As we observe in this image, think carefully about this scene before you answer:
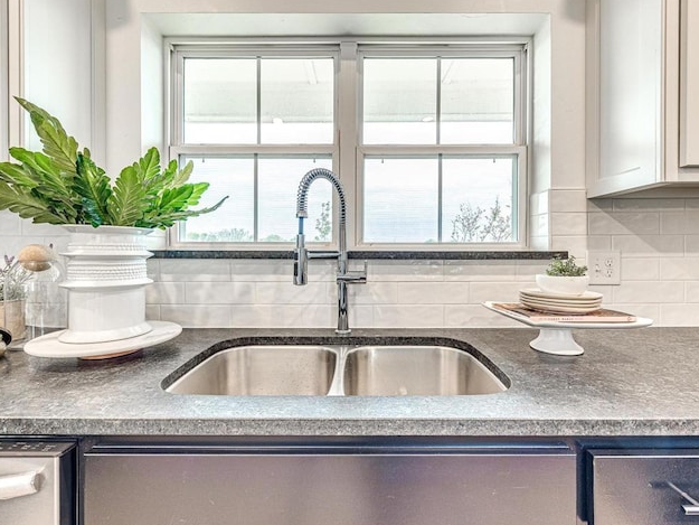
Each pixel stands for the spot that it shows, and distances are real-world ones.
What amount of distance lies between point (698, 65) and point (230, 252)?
139cm

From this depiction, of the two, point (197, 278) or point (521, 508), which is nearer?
point (521, 508)

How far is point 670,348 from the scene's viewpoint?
42.0 inches

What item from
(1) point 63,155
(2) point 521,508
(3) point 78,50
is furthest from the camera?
(3) point 78,50

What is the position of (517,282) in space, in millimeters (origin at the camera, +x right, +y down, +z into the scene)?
(569, 69, 1352)

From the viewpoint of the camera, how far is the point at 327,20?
1.44 meters

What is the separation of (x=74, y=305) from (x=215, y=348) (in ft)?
1.21

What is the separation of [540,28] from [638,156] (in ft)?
2.22

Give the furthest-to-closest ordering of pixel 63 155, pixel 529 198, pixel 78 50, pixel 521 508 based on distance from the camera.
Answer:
pixel 529 198
pixel 78 50
pixel 63 155
pixel 521 508

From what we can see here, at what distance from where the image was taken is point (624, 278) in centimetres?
136

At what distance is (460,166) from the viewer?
5.16 feet

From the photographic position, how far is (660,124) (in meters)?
1.01

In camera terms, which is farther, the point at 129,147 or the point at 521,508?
the point at 129,147

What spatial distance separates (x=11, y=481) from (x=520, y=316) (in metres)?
1.04

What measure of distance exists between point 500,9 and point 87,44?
1395 millimetres

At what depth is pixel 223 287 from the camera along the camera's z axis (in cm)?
136

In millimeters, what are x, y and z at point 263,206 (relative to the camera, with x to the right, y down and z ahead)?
(-340, -221, 1584)

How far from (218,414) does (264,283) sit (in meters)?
0.74

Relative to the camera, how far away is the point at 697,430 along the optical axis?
63 cm

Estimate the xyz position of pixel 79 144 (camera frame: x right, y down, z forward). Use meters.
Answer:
(-0.84, -0.37, 1.26)

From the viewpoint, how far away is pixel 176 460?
0.64 meters

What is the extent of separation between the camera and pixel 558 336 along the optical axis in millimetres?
1032
